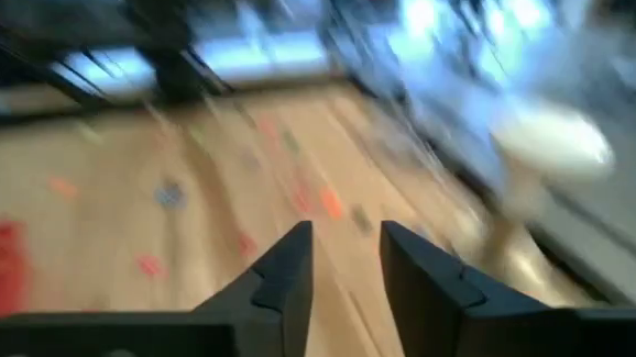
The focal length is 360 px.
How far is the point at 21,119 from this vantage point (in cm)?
62.6

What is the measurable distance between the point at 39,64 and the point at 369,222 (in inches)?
23.38

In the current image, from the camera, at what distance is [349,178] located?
0.53 metres

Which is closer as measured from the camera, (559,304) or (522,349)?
(522,349)

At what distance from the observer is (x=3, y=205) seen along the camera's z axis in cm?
46.3

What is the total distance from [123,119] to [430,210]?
1.859 feet

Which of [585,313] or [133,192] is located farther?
[133,192]

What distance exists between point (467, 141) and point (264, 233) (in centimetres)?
40.1

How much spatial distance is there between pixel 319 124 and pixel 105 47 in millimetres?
622

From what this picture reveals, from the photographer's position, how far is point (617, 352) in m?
0.04

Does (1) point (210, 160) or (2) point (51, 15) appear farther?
(2) point (51, 15)

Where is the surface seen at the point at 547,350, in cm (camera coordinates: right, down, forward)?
(2.6, 1.9, 4.0)

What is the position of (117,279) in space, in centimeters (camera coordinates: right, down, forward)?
(-21.4, 10.8, 37.9)

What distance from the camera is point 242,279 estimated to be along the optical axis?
69mm

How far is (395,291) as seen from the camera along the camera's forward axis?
8.9 cm

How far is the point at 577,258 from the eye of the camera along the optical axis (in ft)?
1.29

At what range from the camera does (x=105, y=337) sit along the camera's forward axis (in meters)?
0.04

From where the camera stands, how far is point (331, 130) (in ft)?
2.10

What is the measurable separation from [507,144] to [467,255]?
0.482ft

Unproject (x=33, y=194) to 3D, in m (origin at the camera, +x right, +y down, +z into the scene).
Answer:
(-0.389, 0.022, 0.482)

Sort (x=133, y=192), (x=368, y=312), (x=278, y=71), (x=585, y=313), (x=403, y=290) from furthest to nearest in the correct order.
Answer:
1. (x=278, y=71)
2. (x=133, y=192)
3. (x=368, y=312)
4. (x=403, y=290)
5. (x=585, y=313)

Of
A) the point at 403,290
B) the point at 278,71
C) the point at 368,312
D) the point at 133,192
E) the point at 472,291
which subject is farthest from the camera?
the point at 278,71

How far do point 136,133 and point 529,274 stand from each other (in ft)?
2.03
